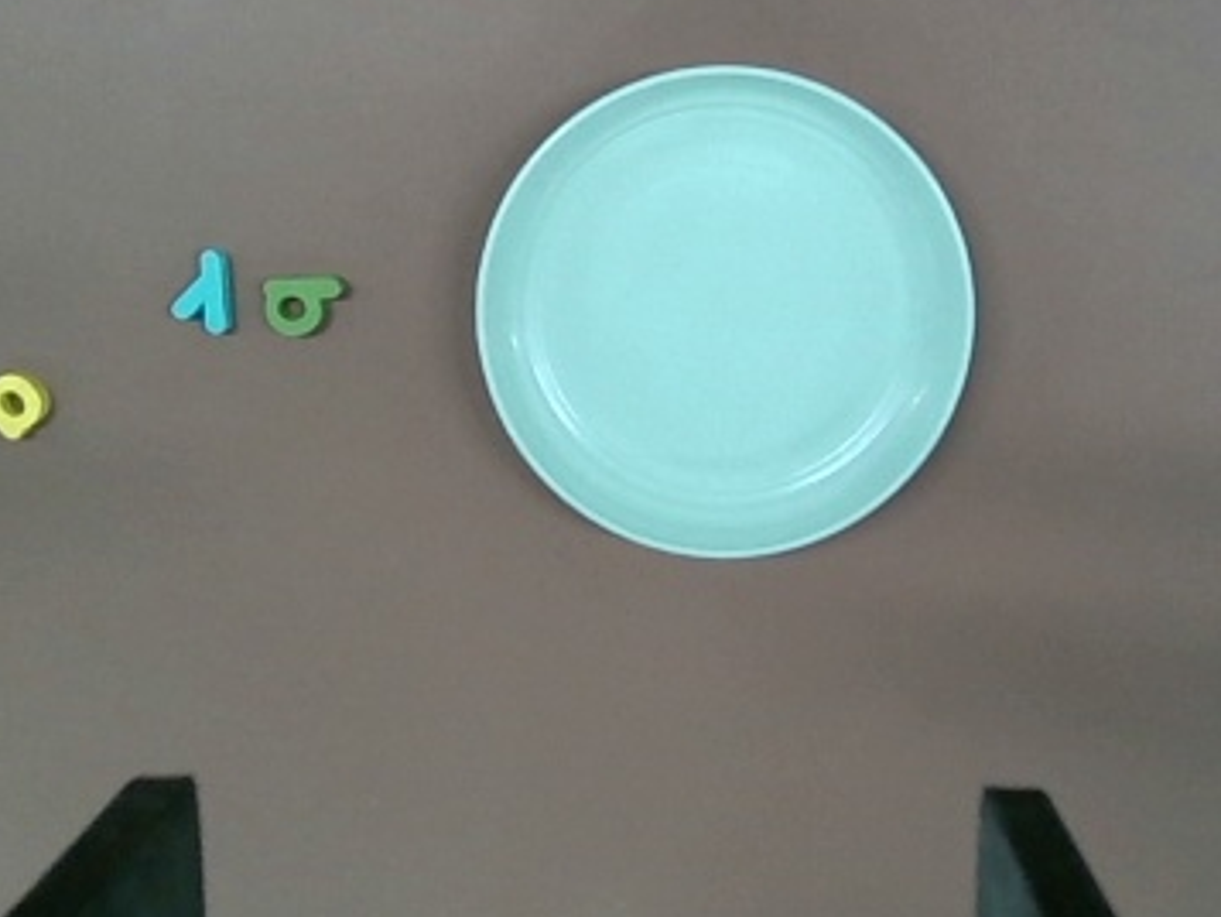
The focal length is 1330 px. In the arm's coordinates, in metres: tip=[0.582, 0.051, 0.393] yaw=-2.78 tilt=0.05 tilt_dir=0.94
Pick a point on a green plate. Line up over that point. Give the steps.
Green plate: pixel (723, 292)
Going straight down, the gripper lands at: (689, 344)
Offset right in the picture ~ 0.015 m
Offset up in the picture ~ 0.022 m
Picture right, in the arm's axes = (cos(yaw), sin(yaw)) = (cos(-2.78), sin(-2.78)) = (-0.935, -0.354)
Picture up, in the arm's axes = (-sin(yaw), cos(yaw)) = (0.354, -0.935)
Move = offset right * picture right + offset up * picture up = 0.015 * (-0.935, -0.354) + 0.022 * (0.354, -0.935) = (-0.006, -0.026) m
New position = tip + move = (0.582, 0.051) + (-0.006, -0.026) = (0.576, 0.025) m
Length of the move = sqrt((-0.006)**2 + (-0.026)**2) = 0.027 m
Already lined up (within 0.02 m)? 0.027 >= 0.02, so no
